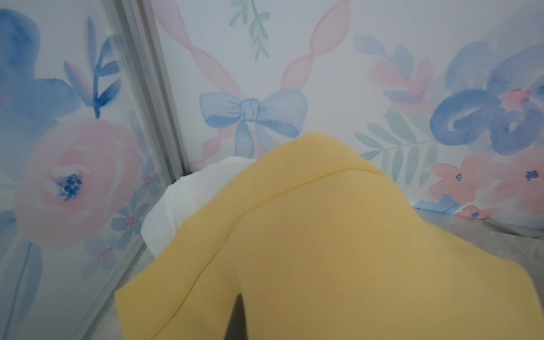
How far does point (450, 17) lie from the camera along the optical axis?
220mm

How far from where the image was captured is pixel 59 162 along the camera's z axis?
0.206 metres

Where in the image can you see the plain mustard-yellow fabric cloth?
[343,264]

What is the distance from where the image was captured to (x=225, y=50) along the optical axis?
0.877ft

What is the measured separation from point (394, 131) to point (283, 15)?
0.175 m

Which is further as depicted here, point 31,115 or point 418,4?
point 418,4

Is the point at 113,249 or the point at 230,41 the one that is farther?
the point at 113,249

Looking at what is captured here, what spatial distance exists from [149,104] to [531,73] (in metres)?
0.398

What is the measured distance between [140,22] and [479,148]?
0.394m

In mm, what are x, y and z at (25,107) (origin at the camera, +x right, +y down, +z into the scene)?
(-196, -47, 174)

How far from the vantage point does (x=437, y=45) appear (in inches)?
9.22

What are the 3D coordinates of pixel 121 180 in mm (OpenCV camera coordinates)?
(-190, 13, 285)

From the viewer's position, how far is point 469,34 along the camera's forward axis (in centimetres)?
22.5

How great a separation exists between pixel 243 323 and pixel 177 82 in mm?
297

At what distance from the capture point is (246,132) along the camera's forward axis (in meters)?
0.330

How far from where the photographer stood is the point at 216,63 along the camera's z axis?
0.279m

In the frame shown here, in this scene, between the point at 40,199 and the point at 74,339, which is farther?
the point at 74,339

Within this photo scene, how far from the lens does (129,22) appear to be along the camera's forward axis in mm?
239
